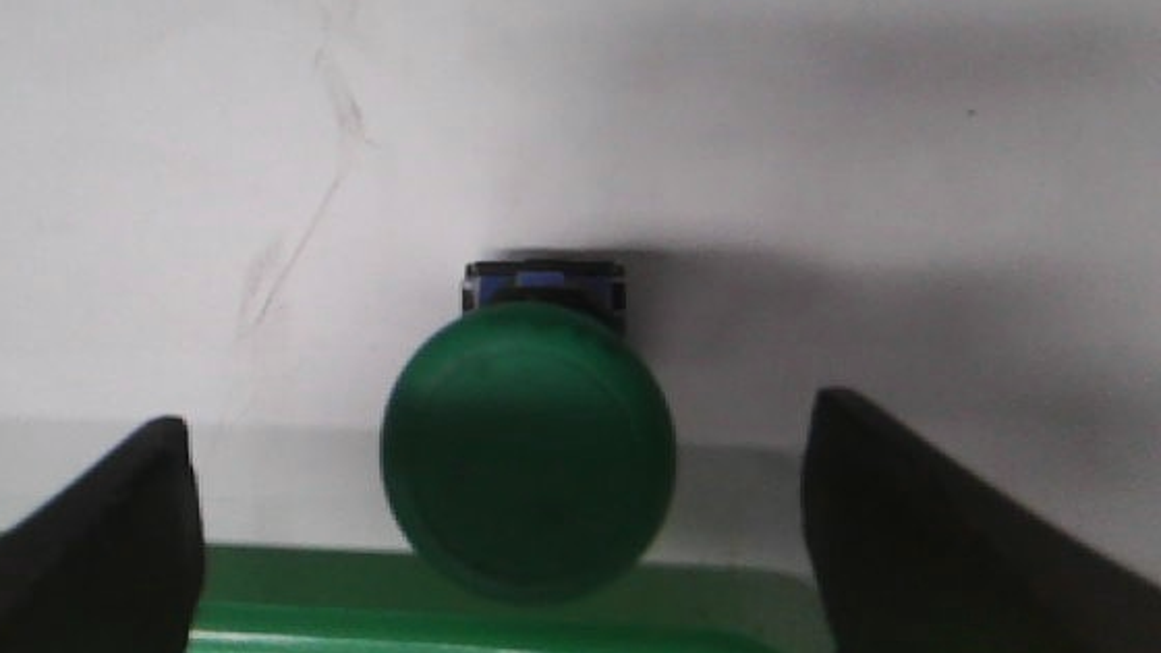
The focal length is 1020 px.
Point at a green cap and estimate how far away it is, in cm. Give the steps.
Position in the image: (531, 446)
Endpoints: (527, 301), (527, 600)
Size in the image = 600 - 301 = 299 px
Actual size ≈ 3.8 cm
Distance = focal length * actual size / size in the image = 1020 * 3.8 / 299 = 13.0 cm
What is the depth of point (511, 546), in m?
0.132
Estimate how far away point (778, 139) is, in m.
0.204
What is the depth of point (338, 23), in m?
0.211
